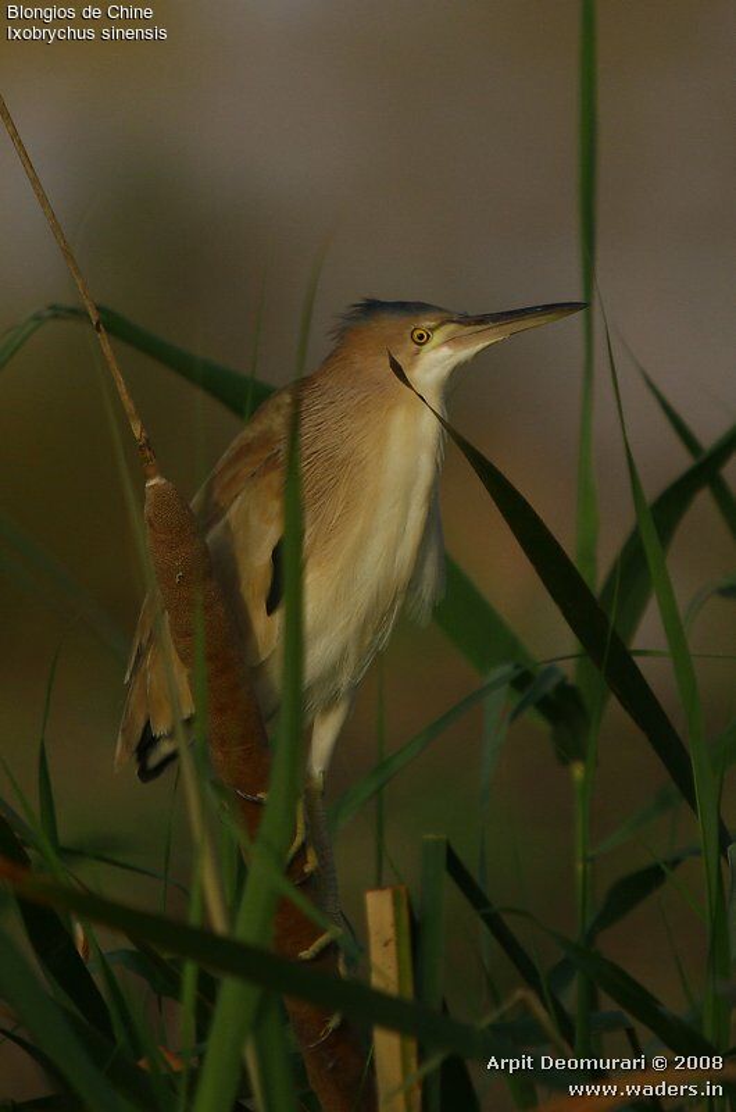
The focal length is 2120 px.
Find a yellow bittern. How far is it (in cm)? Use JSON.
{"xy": [342, 521], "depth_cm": 85.6}
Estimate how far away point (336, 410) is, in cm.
89.0
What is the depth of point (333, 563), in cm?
84.6
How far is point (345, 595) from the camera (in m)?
0.85
